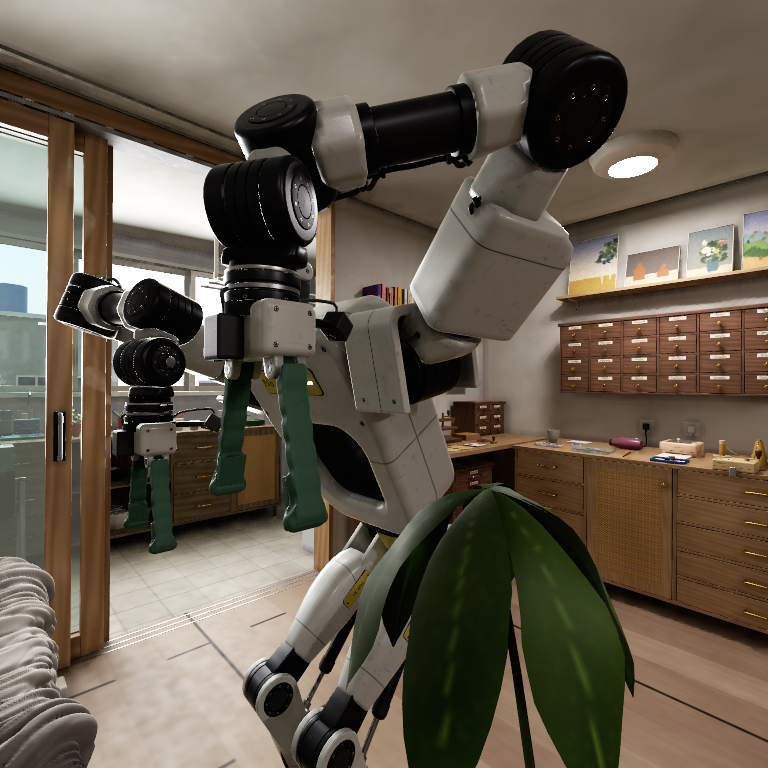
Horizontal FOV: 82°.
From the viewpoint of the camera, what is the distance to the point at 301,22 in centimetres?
142.8

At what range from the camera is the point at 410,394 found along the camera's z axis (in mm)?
661

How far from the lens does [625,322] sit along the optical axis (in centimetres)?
273.1

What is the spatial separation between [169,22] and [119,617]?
2.535m

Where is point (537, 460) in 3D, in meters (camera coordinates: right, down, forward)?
(0.955, 0.476, 2.716)

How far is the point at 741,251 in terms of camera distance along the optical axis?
8.123 ft

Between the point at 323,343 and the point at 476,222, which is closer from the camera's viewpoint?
the point at 476,222

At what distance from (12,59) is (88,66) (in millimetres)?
259

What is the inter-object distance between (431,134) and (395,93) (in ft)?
5.426

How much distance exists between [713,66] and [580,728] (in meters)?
2.261

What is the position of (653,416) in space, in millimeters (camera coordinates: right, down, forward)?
(1724, 208, 2794)

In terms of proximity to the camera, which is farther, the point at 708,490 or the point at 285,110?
the point at 708,490

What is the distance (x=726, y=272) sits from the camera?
239.6 centimetres

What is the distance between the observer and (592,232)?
3079 mm

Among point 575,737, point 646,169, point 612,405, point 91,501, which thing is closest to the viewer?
point 575,737

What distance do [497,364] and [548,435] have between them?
0.865 m

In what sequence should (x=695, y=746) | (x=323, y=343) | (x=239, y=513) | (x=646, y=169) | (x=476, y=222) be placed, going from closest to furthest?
1. (x=476, y=222)
2. (x=323, y=343)
3. (x=695, y=746)
4. (x=646, y=169)
5. (x=239, y=513)

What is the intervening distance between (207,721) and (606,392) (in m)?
2.667

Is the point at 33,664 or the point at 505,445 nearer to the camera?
the point at 33,664

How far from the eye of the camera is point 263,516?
3.840 metres

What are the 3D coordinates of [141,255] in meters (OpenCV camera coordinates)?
(-1.983, -1.051, 3.570)

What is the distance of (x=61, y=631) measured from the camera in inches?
69.58

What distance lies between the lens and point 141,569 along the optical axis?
2732 mm
